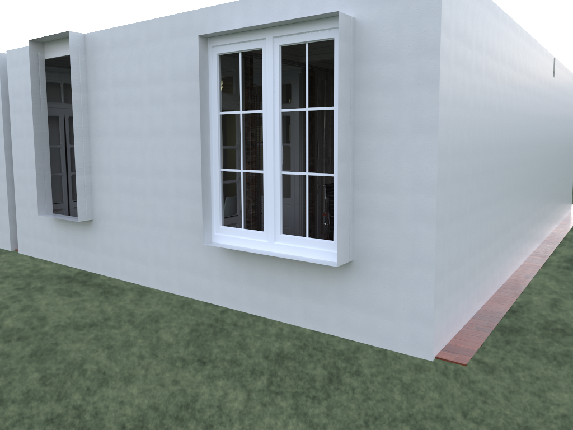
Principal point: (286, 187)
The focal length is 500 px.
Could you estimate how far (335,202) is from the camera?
408 cm

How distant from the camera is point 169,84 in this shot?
5.29 metres

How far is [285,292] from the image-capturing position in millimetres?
4620

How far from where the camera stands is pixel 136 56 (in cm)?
557

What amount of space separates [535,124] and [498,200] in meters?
2.23

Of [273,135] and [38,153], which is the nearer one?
[273,135]

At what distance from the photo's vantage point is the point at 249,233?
466 centimetres

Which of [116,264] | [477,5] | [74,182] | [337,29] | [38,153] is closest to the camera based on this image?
[337,29]

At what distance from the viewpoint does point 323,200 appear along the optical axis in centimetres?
1067

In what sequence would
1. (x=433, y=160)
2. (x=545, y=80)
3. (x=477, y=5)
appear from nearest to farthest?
(x=433, y=160) → (x=477, y=5) → (x=545, y=80)

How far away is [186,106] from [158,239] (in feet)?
5.12

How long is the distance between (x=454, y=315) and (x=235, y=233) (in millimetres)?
2095

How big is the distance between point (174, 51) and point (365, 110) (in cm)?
233

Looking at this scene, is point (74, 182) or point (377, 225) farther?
point (74, 182)

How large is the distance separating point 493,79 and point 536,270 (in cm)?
282

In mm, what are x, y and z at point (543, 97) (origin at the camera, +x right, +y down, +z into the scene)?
(3834, -1335, 7388)

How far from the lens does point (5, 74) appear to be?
295 inches

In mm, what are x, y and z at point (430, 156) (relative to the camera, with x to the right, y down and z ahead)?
(1076, -231, 3713)

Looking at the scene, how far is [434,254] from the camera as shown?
3.76 metres

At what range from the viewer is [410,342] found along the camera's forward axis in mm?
3933

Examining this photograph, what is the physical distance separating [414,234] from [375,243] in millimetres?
347

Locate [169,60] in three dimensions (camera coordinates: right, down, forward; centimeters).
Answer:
(-124, -134, 526)

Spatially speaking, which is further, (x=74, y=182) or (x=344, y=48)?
(x=74, y=182)
